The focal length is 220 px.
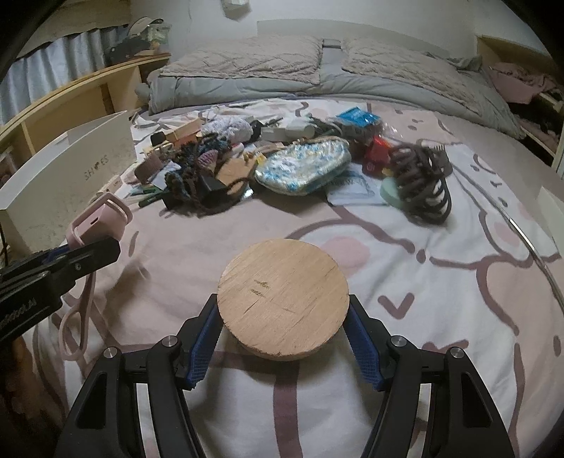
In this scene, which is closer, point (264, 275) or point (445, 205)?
point (264, 275)

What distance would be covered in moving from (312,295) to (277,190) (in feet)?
0.40

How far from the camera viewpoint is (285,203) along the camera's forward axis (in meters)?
0.21

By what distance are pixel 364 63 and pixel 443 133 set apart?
0.52 metres

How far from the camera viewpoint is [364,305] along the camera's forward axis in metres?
0.13

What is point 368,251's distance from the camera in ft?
0.53

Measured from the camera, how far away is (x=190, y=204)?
0.21 meters

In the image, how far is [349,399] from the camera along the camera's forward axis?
8.9 centimetres

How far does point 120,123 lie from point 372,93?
2.706 ft

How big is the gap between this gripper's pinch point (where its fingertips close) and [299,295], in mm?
33

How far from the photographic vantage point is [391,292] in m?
0.14

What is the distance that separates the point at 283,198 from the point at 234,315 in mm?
145

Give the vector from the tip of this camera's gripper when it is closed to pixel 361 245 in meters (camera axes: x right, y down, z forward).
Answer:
(0.060, -0.034, 0.035)

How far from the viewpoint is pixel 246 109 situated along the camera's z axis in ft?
1.48

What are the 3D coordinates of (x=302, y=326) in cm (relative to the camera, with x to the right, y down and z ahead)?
(0.8, 3.6, 8.9)

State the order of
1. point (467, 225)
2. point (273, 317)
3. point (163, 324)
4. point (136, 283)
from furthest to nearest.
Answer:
point (467, 225)
point (136, 283)
point (163, 324)
point (273, 317)

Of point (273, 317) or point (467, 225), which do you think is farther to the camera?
point (467, 225)

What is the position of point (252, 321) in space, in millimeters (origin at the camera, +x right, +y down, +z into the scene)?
(-14, 35, 90)

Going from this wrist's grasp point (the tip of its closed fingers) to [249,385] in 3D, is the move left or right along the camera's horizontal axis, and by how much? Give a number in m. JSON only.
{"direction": "left", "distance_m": 0.020}

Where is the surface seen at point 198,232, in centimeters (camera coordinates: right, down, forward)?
(-7.6, -0.9, 18.5)

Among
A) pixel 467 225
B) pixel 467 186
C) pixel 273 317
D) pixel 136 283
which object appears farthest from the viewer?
pixel 467 186

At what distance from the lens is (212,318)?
0.09 metres

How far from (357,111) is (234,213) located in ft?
1.05

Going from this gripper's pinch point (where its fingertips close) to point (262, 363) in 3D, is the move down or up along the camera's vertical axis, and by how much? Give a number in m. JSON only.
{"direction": "down", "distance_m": 0.031}

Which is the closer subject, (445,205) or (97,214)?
(97,214)

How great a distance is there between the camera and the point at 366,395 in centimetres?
8.9

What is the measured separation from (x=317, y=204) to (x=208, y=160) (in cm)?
12.7
